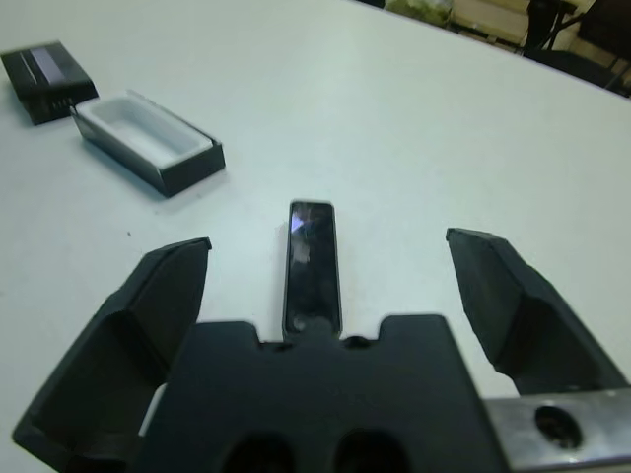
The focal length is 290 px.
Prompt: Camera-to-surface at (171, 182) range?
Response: 18.6 centimeters

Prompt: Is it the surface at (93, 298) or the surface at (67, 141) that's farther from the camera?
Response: the surface at (67, 141)

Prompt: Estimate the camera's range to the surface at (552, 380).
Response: 6.7 centimeters

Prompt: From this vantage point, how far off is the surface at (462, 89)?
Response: 36.5 centimeters

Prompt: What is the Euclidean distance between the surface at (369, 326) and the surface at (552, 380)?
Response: 9.2 centimeters

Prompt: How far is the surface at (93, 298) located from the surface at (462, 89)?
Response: 42.8 centimeters

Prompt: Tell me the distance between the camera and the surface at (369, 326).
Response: 15.3 centimeters

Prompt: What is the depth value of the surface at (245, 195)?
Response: 20.4 centimeters

